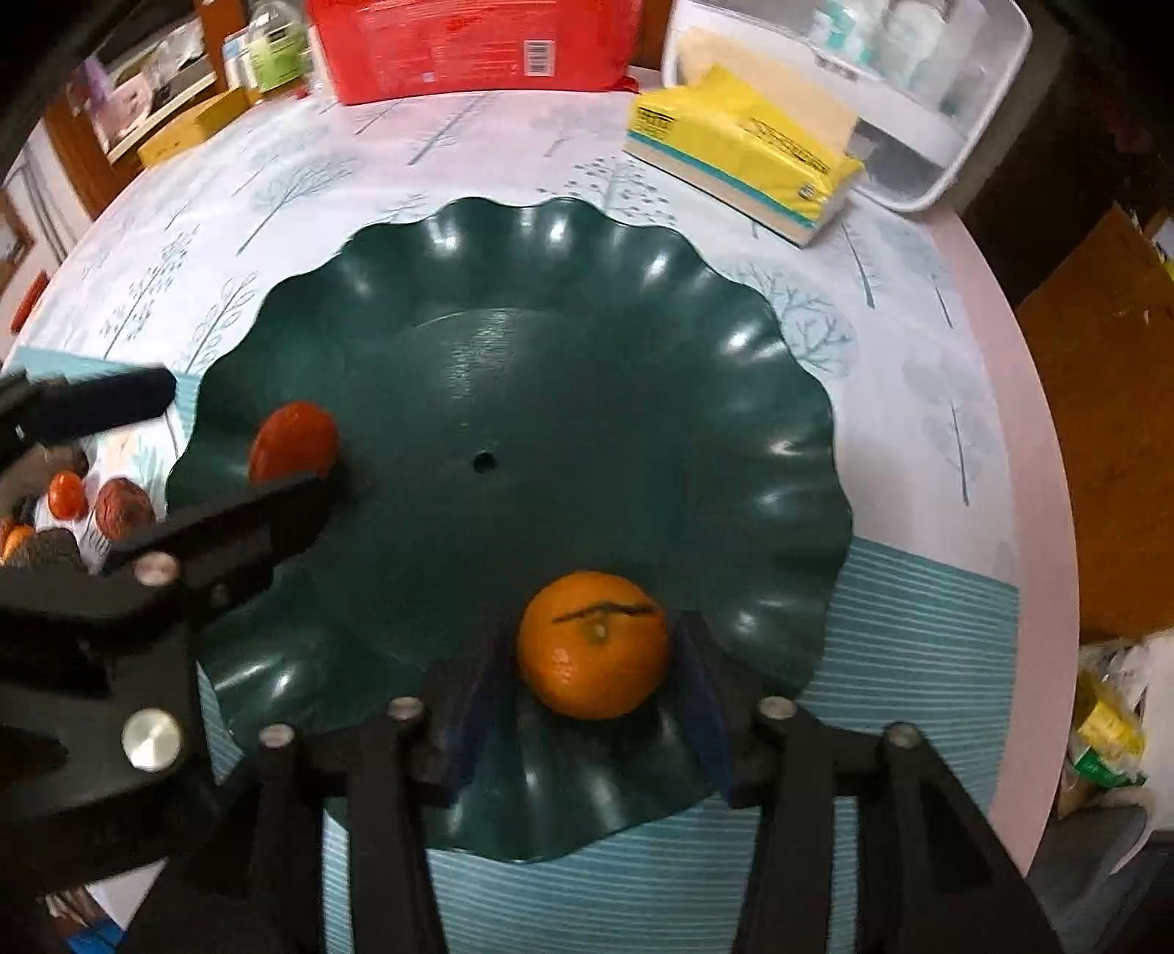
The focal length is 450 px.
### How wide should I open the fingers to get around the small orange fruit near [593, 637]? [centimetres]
3.7

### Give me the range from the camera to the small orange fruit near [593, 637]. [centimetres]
9.9

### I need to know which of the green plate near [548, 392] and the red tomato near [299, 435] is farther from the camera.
green plate

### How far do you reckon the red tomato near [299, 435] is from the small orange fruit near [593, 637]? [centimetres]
10.4

